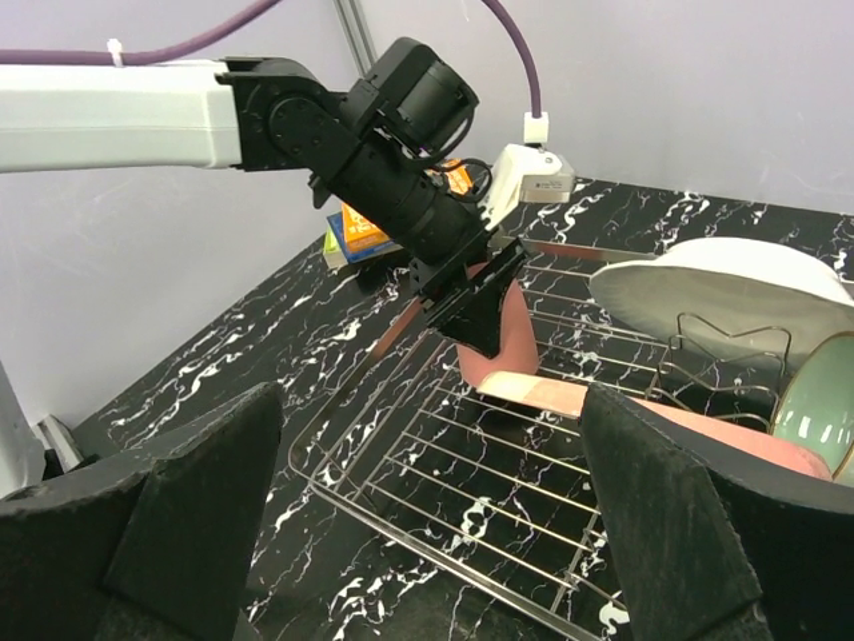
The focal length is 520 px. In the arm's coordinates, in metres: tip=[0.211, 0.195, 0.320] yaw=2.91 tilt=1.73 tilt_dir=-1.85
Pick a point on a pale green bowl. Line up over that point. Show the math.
Pale green bowl: at (821, 401)
Spot straight below the gripper: below the image
Offset right in the image ≈ 0.217 m
Offset up in the image ≈ 0.144 m
Image right, in the arm's axes = (cos(yaw), sin(yaw)) = (cos(2.91), sin(2.91)) = (-0.973, 0.230)
Image up, in the arm's axes = (-sin(yaw), cos(yaw)) = (-0.230, -0.973)
Move = offset right × image right + offset up × image up = 0.217 × (-0.973, 0.230) + 0.144 × (-0.230, -0.973) = (-0.244, -0.090) m
Target = tip + move = (0.211, 0.195) + (-0.244, -0.090) = (-0.033, 0.105) m
Distance to move = √((-0.244)² + (-0.090)²) = 0.260 m
Lined up already (within 0.02 m)? 0.260 ≥ 0.02, so no
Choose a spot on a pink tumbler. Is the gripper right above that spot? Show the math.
Pink tumbler: at (511, 337)
Spot straight below the gripper: below the image
Offset right in the image ≈ 0.012 m
Offset up in the image ≈ 0.255 m
Image right, in the arm's axes = (cos(yaw), sin(yaw)) = (cos(2.91), sin(2.91)) = (-0.973, 0.230)
Image up, in the arm's axes = (-sin(yaw), cos(yaw)) = (-0.230, -0.973)
Move = offset right × image right + offset up × image up = 0.012 × (-0.973, 0.230) + 0.255 × (-0.230, -0.973) = (-0.070, -0.245) m
Target = tip + move = (0.211, 0.195) + (-0.070, -0.245) = (0.141, -0.050) m
Distance to move = √((-0.070)² + (-0.245)²) = 0.255 m
Lined up (within 0.02 m)? 0.255 ≥ 0.02, so no
